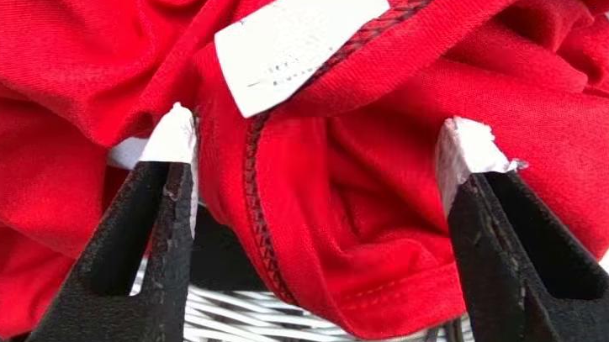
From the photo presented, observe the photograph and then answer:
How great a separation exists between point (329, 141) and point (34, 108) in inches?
3.32

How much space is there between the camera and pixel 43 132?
16.0 centimetres

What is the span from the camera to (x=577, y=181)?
0.12 metres

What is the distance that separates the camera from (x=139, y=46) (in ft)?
0.42

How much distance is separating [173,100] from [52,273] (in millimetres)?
195

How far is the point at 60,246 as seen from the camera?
17.8cm

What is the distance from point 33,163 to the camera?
164 mm

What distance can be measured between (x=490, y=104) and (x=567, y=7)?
29 millimetres

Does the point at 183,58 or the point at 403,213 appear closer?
the point at 183,58

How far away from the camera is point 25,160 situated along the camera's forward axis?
0.534 feet

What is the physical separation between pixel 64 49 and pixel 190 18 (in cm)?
3.0

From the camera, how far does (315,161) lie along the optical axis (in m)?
0.14

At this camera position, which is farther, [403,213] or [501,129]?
[403,213]

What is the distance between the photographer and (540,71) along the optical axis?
0.401 ft

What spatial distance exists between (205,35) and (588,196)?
92 mm

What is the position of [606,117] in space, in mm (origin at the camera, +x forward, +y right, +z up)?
(124, 67, 12)

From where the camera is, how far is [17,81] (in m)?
0.12

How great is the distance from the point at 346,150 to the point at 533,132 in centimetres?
4.8

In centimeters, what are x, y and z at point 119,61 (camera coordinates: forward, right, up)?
(12.6, -4.3, 2.6)

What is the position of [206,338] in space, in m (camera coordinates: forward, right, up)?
(0.312, -0.056, -0.094)
